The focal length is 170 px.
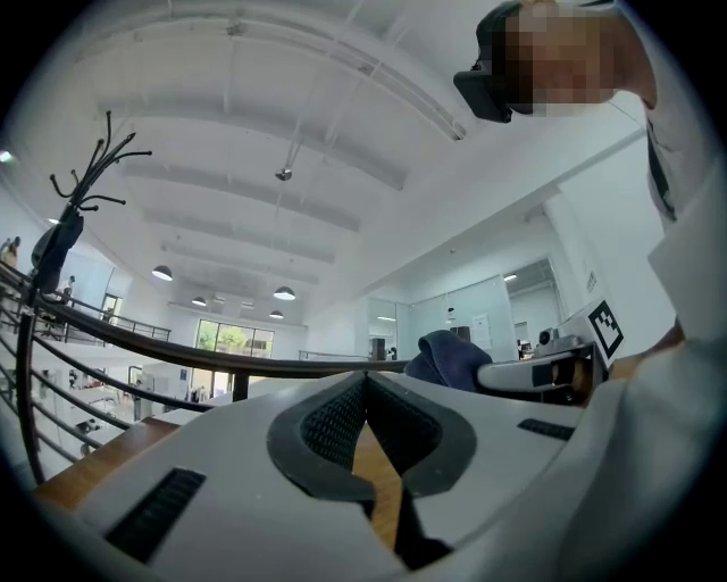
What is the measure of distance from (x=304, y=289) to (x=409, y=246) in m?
5.266

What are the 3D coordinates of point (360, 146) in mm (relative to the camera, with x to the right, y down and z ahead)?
(-100, -2665, 2577)

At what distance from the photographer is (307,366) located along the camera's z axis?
78.3cm

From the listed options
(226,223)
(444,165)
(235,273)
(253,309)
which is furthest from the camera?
(253,309)

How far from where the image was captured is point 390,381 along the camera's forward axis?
0.304 ft

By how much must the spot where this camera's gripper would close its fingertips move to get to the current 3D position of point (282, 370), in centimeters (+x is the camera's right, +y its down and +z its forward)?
(-39.7, 30.9, 60.1)

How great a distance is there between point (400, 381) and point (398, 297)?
5842 mm

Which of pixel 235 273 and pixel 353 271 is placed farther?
pixel 235 273

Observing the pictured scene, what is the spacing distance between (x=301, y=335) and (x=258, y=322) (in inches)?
80.39

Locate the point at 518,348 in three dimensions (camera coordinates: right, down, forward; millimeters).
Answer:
(3562, 1321, 3133)

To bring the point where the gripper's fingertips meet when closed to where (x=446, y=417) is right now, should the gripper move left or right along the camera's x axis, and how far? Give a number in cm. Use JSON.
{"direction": "right", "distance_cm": 2.2}

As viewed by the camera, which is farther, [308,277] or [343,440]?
[308,277]

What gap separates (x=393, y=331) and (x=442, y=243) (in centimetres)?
383.8

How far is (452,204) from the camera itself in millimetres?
2273

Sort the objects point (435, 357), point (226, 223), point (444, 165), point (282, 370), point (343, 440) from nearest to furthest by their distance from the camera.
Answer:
point (343, 440) < point (435, 357) < point (282, 370) < point (444, 165) < point (226, 223)

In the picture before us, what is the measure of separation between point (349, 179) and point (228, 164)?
256.8 cm

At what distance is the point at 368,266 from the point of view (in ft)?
13.398

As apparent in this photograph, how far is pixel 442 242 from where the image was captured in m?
2.358

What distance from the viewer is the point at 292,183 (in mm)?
3229

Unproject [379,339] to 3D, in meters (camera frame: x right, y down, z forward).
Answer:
(0.283, 0.970, 3.434)

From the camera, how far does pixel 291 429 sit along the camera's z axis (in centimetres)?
4.7

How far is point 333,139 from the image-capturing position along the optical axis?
7.585ft

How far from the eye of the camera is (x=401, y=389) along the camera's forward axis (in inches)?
3.20

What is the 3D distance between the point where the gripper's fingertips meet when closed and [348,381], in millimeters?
26

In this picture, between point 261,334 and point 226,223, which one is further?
point 261,334

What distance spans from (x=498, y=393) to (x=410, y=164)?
389.4 cm

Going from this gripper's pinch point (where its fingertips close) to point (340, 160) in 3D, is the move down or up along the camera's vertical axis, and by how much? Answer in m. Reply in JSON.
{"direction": "up", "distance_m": 2.430}
